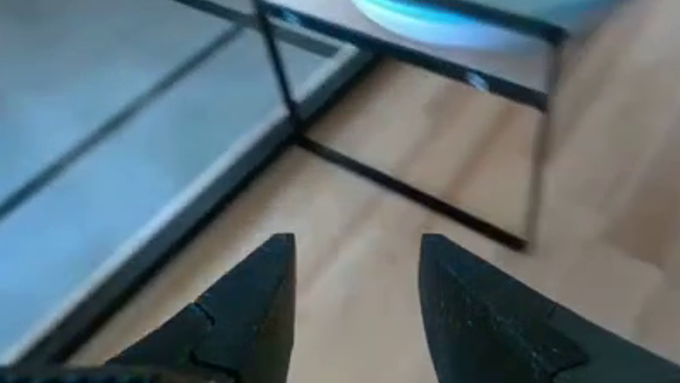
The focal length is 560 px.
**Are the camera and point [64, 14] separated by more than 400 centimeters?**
No.

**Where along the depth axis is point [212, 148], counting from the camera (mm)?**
1764 millimeters.

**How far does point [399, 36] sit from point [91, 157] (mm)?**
1744 millimeters.

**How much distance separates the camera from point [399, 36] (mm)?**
307 millimeters.

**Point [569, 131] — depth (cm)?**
44.4 centimeters.

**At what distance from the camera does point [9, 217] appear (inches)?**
66.6 inches.

